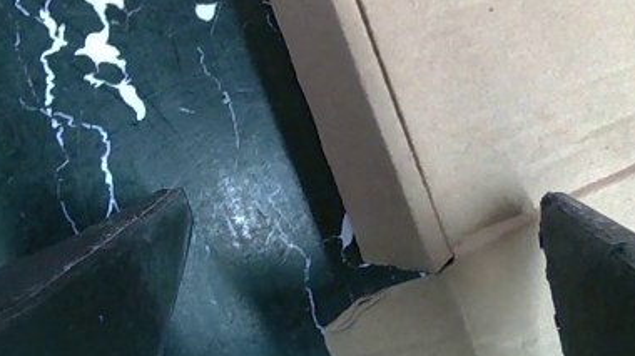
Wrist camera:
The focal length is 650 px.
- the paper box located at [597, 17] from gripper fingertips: 3 inches
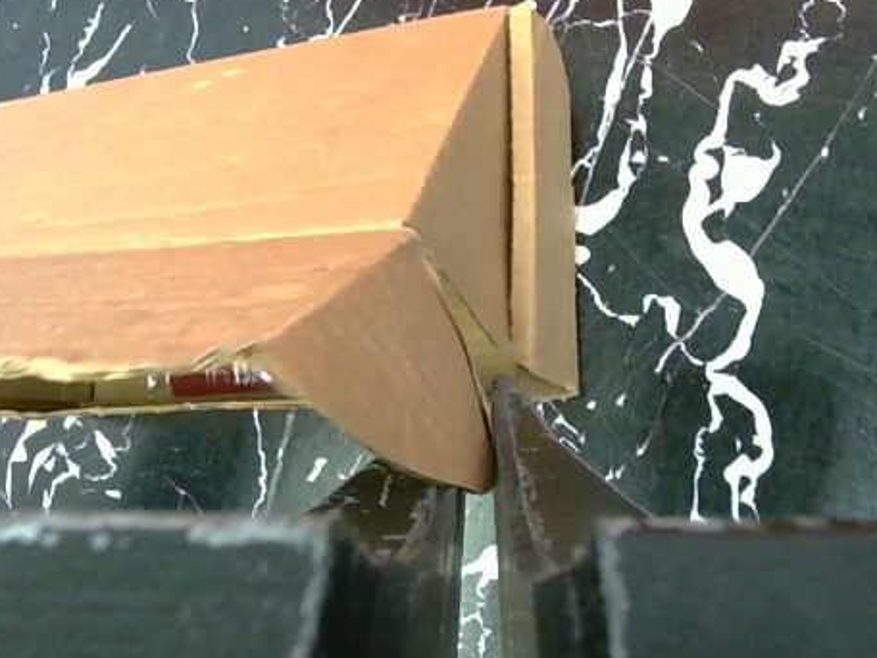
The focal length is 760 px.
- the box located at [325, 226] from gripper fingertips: 2 inches
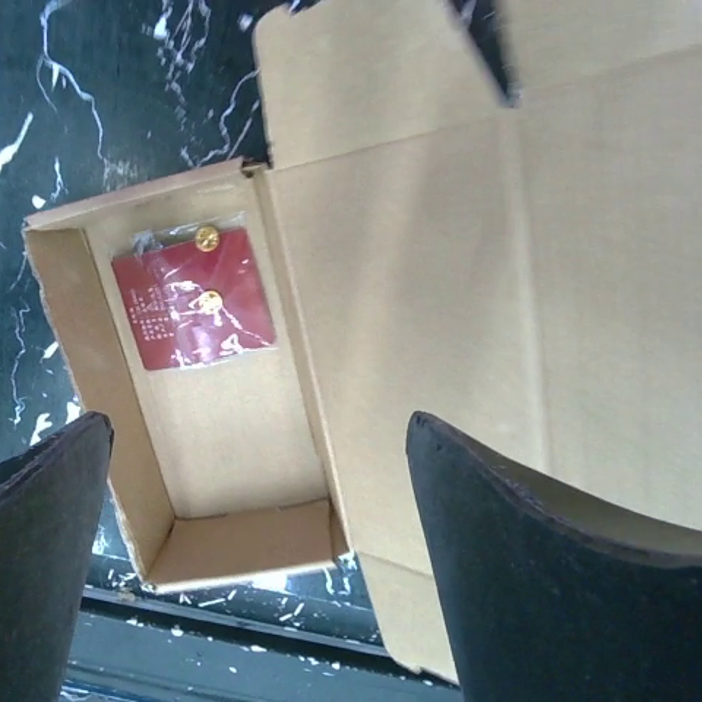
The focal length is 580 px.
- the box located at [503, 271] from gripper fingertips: 3 inches
